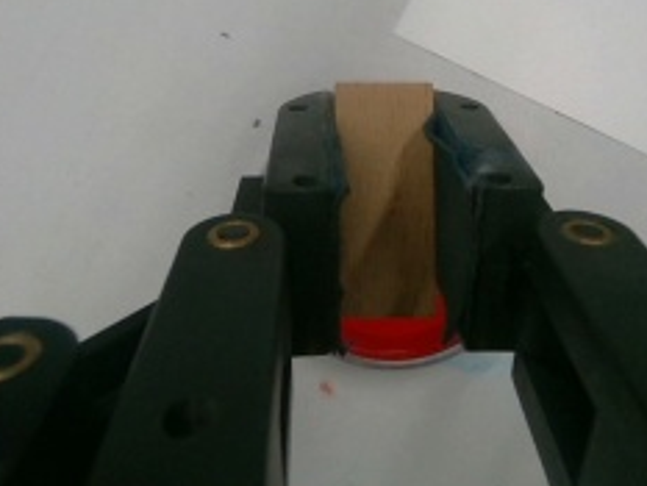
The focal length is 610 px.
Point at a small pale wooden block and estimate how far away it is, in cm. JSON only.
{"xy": [381, 109], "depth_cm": 10.1}
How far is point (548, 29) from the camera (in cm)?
18.8
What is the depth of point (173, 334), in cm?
6.1
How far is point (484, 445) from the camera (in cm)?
17.0
